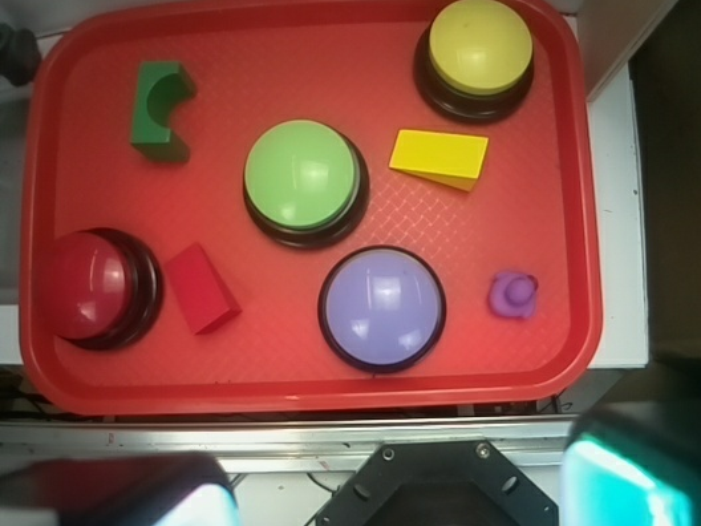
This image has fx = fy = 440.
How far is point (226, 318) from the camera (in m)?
0.286
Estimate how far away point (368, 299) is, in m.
0.264
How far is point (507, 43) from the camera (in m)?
0.274
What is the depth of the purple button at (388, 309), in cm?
27.5
